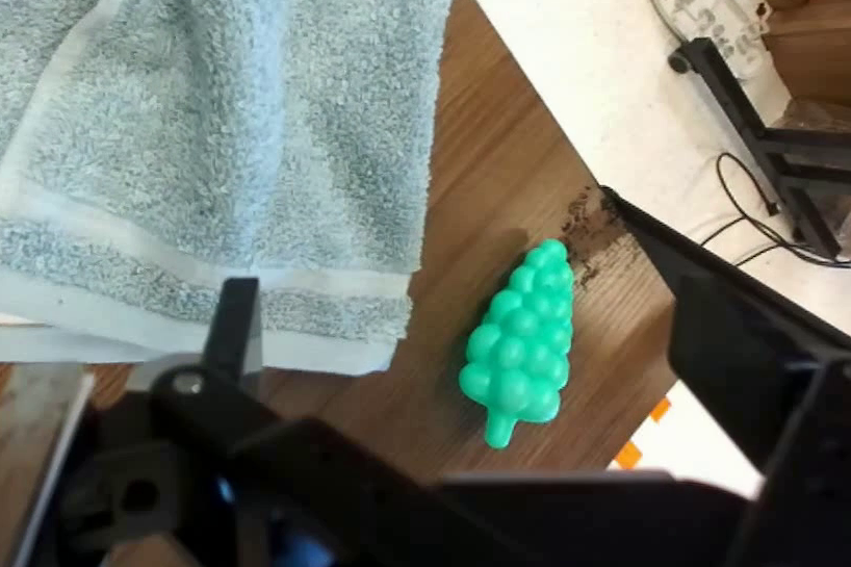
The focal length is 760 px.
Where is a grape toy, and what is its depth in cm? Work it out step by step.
Location: (523, 333)
Opposite edges: (495, 449), (548, 240)
Size in pixels = √((548 − 495)² + (449 − 240)²) = 216 px
Real size ≈ 8.5 cm
Distance = focal length × real size / size in pixels = 760 × 8.5 / 216 = 29.9 cm
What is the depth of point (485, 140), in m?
0.307
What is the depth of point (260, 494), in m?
0.089
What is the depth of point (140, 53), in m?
0.244
